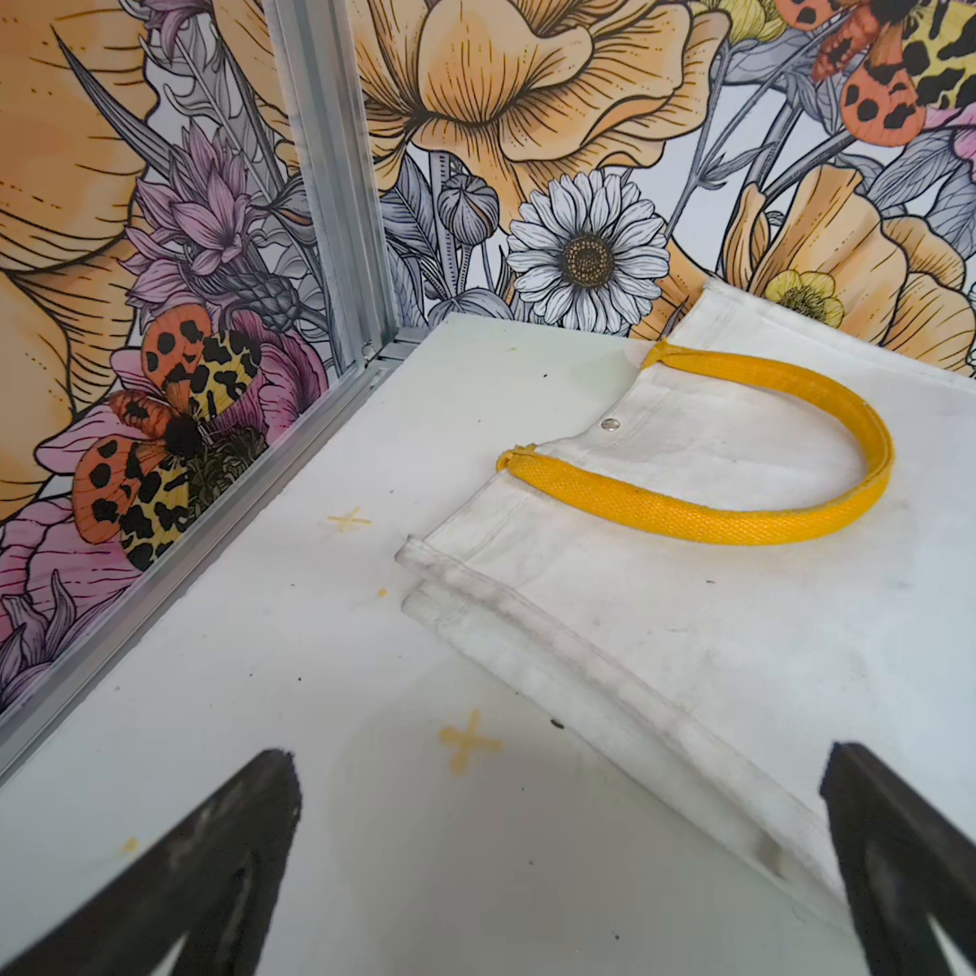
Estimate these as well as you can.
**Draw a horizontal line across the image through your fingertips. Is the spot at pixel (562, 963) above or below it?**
below

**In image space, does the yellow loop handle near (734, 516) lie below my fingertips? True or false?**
false

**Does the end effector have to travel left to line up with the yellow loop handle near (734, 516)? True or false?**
false

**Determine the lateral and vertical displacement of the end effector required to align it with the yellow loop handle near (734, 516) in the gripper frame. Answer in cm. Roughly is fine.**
right: 7, then down: 3

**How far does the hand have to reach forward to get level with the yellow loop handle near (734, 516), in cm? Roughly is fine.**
13

